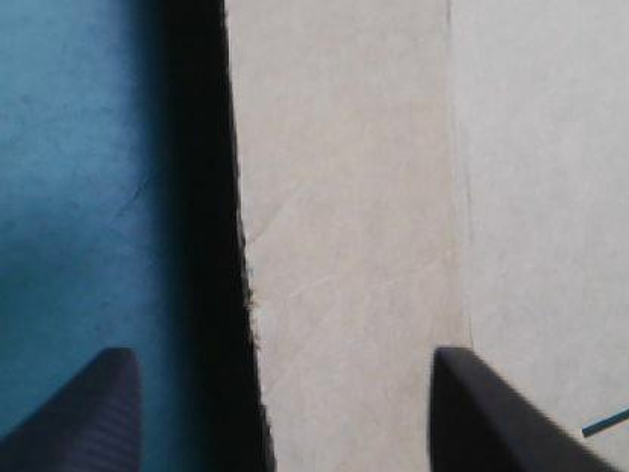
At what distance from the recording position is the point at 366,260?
0.746ft

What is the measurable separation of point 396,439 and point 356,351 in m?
0.04

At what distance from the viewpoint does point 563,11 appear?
0.880 feet

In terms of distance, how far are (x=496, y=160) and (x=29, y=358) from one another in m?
0.16

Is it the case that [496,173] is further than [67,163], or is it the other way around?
[496,173]

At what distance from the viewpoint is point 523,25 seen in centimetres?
25.8

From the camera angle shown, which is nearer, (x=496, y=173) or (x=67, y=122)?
(x=67, y=122)

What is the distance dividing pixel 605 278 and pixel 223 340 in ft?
0.55

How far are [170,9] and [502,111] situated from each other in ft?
0.41

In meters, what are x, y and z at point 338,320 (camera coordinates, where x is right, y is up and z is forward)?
(0.007, -0.025, 0.222)

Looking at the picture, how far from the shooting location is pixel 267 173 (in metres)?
0.20

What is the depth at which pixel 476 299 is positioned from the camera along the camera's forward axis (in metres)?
0.26

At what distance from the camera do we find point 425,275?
0.798 feet

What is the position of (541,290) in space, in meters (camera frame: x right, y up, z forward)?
(0.083, -0.020, 0.281)

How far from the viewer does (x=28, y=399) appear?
7.02 inches

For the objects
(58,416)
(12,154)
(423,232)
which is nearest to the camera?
(58,416)

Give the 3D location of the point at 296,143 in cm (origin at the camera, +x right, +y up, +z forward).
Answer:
(-0.5, 2.6, 20.7)

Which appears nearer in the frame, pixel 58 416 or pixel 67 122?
pixel 58 416

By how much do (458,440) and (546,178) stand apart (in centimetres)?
18.7

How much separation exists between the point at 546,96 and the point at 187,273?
0.15 metres

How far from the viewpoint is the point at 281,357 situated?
0.21 m

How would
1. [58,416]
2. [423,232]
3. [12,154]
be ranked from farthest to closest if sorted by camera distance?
[423,232]
[12,154]
[58,416]

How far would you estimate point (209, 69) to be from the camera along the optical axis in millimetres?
195
